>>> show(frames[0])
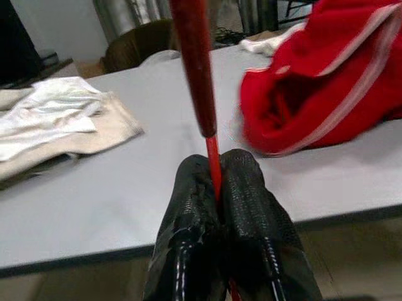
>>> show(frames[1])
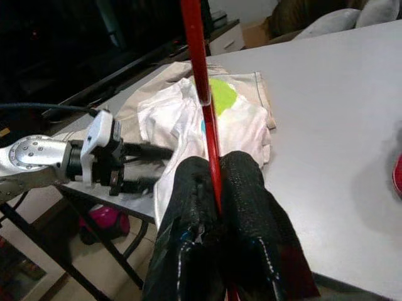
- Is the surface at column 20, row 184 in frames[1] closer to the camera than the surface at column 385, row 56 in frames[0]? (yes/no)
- no
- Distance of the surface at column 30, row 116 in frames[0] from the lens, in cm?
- 36.0 centimeters
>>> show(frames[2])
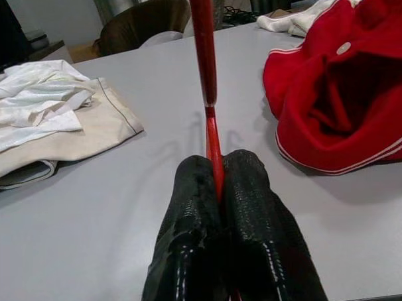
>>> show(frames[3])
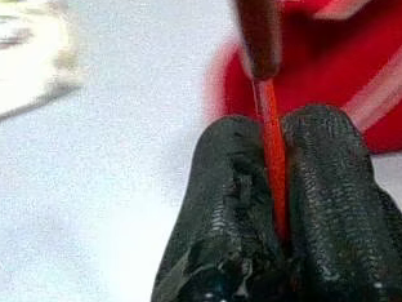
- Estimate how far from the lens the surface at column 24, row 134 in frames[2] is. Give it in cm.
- 26.9 centimeters
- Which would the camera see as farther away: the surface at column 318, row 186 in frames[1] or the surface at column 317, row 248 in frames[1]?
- the surface at column 318, row 186 in frames[1]
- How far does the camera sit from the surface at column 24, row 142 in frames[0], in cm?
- 33.0 centimeters
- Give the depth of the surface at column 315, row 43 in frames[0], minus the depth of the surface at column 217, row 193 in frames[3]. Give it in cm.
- 19.1 centimeters
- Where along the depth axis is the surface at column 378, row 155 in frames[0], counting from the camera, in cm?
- 26.2 centimeters
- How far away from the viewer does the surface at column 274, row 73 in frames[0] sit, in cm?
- 27.7 centimeters
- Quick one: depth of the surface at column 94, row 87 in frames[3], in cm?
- 36.3 centimeters
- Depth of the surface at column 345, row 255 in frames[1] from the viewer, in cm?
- 20.6 centimeters
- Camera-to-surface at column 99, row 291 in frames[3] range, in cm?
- 22.8 centimeters
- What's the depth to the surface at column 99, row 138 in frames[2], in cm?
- 27.9 centimeters
